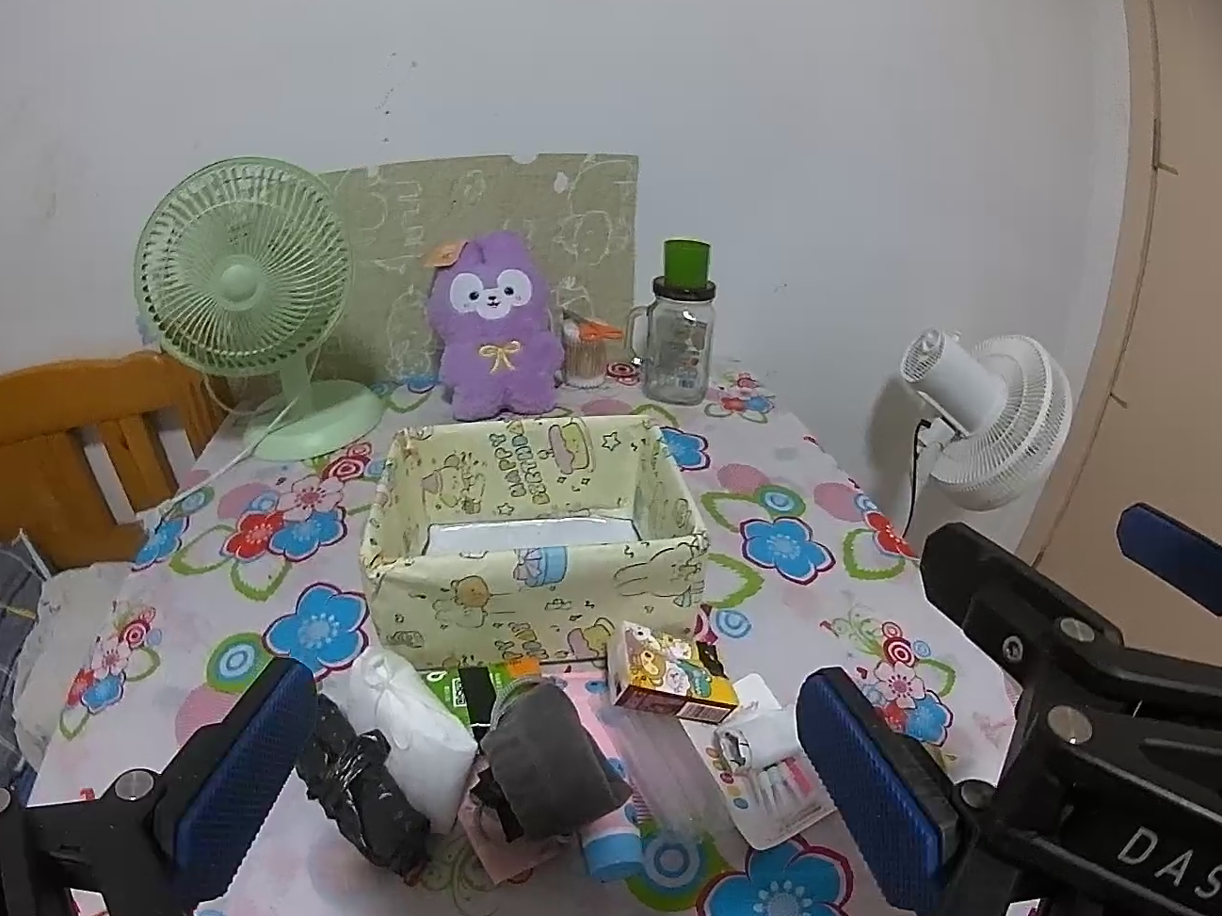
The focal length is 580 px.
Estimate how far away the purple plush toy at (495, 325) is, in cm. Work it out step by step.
Real size ≈ 13.7 cm
Endpoints: (436, 336), (555, 316)
Apparent size = √((555 − 436)² + (336 − 316)²) = 121 px
Depth = focal length × real size ÷ apparent size = 580 × 13.7 ÷ 121 = 65.7 cm
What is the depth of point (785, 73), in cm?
55.8
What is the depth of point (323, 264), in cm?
46.0
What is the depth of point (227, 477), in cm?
55.7
